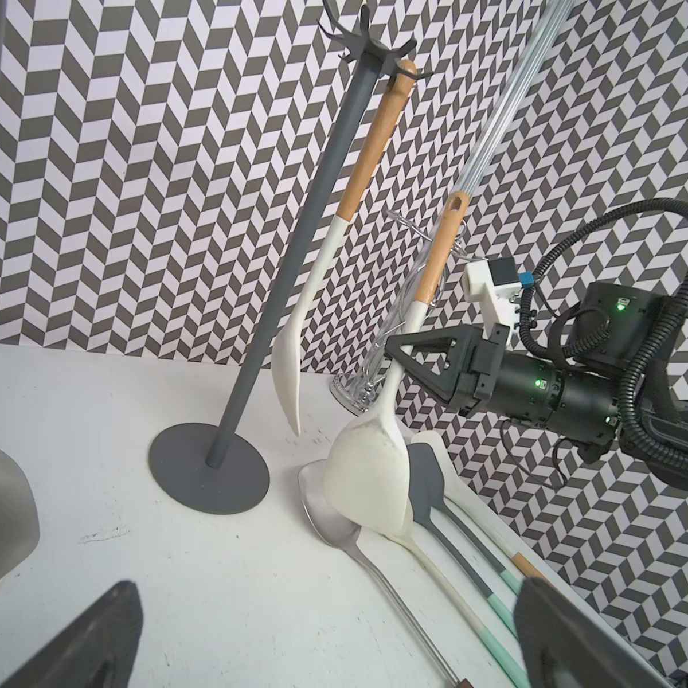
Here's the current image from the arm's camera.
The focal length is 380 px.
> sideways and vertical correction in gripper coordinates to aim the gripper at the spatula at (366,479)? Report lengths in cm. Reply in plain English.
The alignment correction needed for the spatula at (366,479) in the gripper frame is 5.4 cm to the right and 17.0 cm down.
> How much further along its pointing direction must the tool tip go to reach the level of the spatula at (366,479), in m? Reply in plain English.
The remaining forward travel before the fingers are even with the spatula at (366,479) is 0.228 m.
